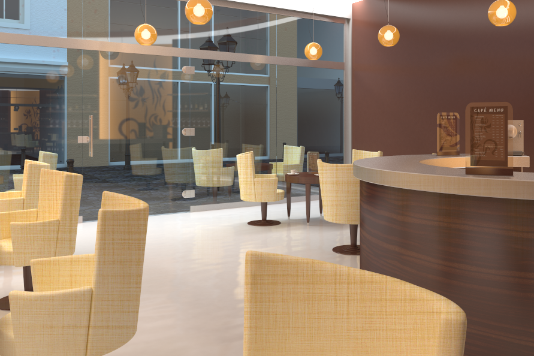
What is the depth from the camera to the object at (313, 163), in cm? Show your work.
Edge pixels: (313, 151), (312, 171)
Real size across the line of sight ≈ 30.1 cm
Size in the image = √((313 - 312)² + (171 - 151)²) = 20 px
Focal length ≈ 530 px
Distance = focal length × real size / size in the image = 530 × 30.1 / 20 = 797.6 cm
